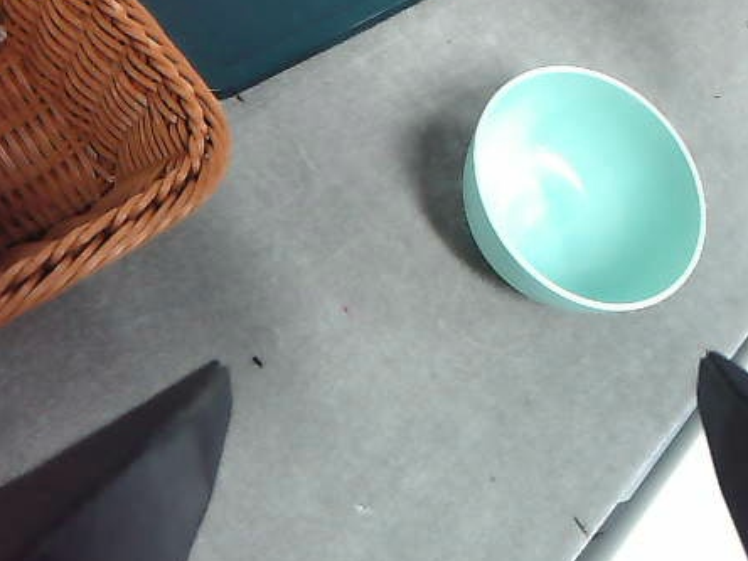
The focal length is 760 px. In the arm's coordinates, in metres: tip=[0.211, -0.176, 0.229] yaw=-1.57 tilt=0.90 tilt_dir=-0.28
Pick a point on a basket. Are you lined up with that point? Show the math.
Basket: pixel (96, 138)
Spot straight below the gripper: (293, 515)
Offset right in the picture ≈ -0.097 m
Offset up in the picture ≈ 0.135 m
Picture right, in the arm's axes = (cos(yaw), sin(yaw)) = (cos(-1.57), sin(-1.57)) = (0.001, -1.000)
Picture up, in the arm's axes = (-sin(yaw), cos(yaw)) = (1.000, 0.001)
Move = offset right * picture right + offset up * picture up = -0.097 * (0.001, -1.000) + 0.135 * (1.000, 0.001) = (0.135, 0.097) m
Goal = tip + move = (0.211, -0.176) + (0.135, 0.097) = (0.346, -0.079) m
Length of the move = sqrt(0.135^2 + 0.097^2) = 0.166 m
Lined up (within 0.02 m)? 0.166 >= 0.02, so no
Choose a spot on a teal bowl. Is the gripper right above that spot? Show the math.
Teal bowl: pixel (583, 197)
Spot straight below the gripper: (293, 515)
Offset right in the picture ≈ 0.132 m
Offset up in the picture ≈ 0.158 m
Picture right, in the arm's axes = (cos(yaw), sin(yaw)) = (cos(-1.57), sin(-1.57)) = (0.001, -1.000)
Picture up, in the arm's axes = (-sin(yaw), cos(yaw)) = (1.000, 0.001)
Move = offset right * picture right + offset up * picture up = 0.132 * (0.001, -1.000) + 0.158 * (1.000, 0.001) = (0.158, -0.132) m
Goal = tip + move = (0.211, -0.176) + (0.158, -0.132) = (0.369, -0.308) m
Length of the move = sqrt(0.158^2 + (-0.132)^2) = 0.206 m
Lined up (within 0.02 m)? 0.206 >= 0.02, so no
